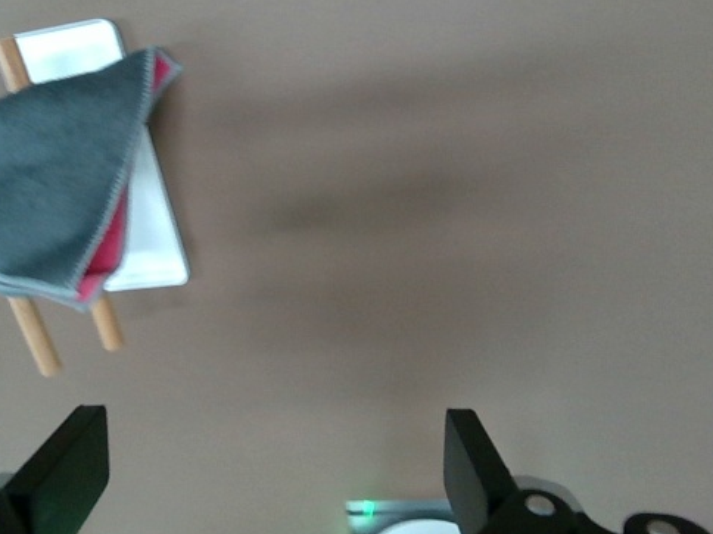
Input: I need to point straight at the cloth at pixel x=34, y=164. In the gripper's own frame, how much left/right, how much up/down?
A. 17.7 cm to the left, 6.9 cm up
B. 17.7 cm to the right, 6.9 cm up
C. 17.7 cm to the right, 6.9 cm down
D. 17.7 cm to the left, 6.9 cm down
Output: A.
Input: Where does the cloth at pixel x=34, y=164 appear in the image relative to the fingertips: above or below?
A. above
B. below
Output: A.
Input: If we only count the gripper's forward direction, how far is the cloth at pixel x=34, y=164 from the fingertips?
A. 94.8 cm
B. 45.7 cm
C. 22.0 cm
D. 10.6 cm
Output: C.
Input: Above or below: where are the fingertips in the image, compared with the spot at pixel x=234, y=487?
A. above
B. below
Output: A.
